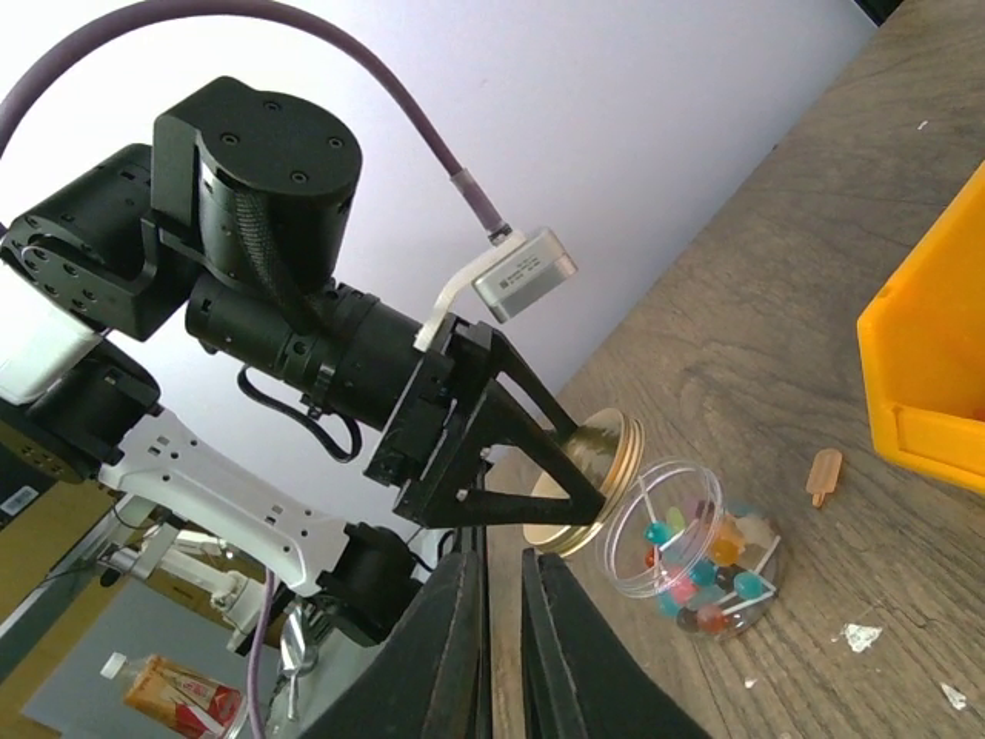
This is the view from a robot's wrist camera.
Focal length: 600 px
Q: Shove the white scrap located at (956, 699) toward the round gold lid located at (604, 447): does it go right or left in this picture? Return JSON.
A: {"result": "left"}
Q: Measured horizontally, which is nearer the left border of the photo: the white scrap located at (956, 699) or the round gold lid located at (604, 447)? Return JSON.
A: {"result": "the round gold lid"}
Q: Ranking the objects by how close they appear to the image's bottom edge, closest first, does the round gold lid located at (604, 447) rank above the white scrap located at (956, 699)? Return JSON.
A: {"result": "no"}
